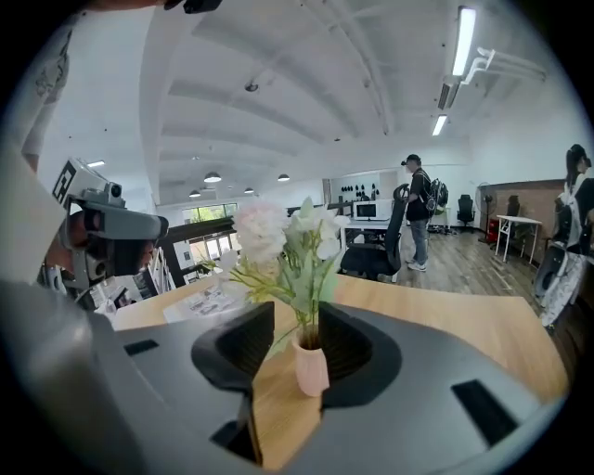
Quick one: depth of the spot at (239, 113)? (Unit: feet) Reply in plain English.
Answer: The photo places the spot at (239, 113) at a depth of 8.7 ft.
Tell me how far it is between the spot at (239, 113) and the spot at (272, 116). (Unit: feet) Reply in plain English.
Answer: A straight line from the spot at (239, 113) to the spot at (272, 116) would be 2.8 ft long.
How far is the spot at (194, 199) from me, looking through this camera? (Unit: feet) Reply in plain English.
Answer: The distance from the camera to the spot at (194, 199) is 20.0 ft.
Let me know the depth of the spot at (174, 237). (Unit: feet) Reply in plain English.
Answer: The depth of the spot at (174, 237) is 1.9 ft.
